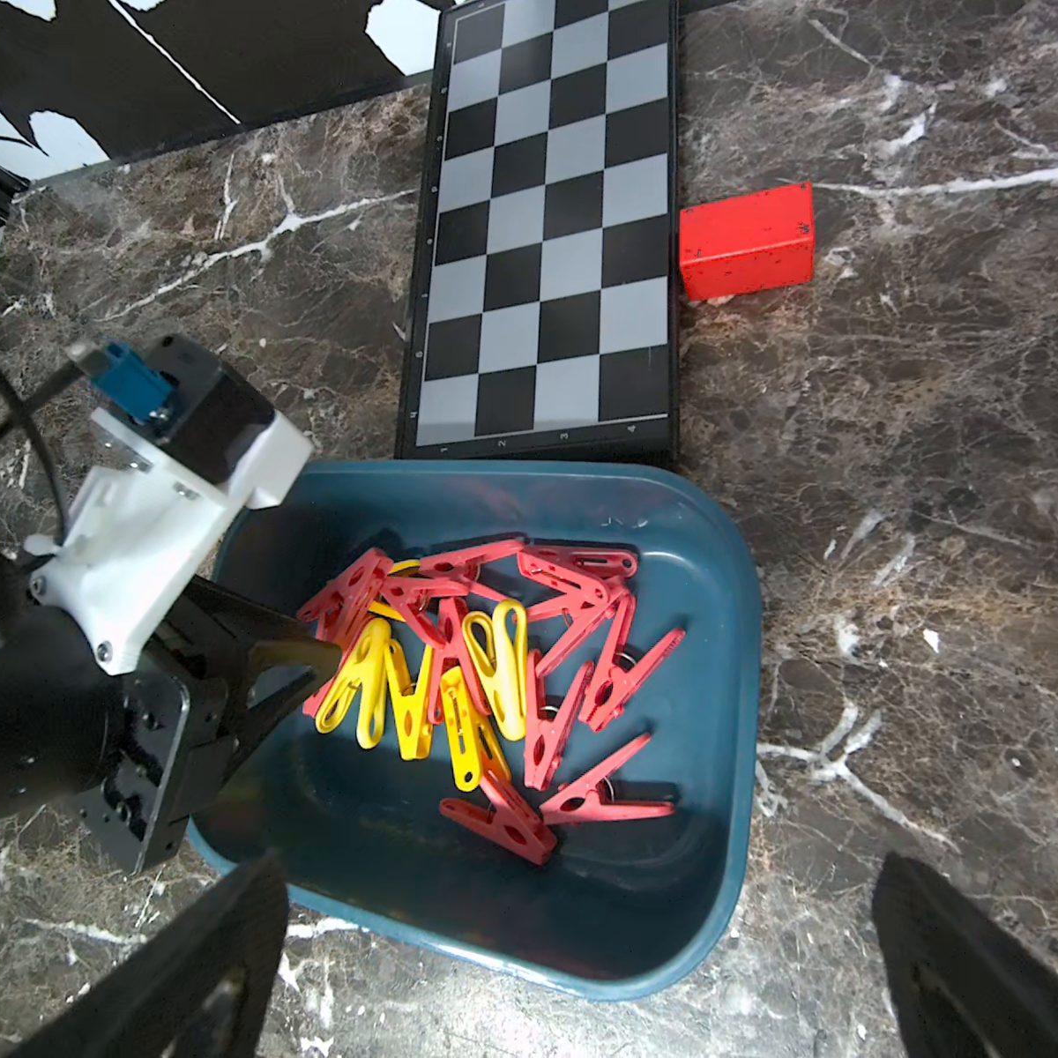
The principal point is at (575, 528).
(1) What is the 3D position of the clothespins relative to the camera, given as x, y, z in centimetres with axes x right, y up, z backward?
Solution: (-4.9, -6.0, -28.2)
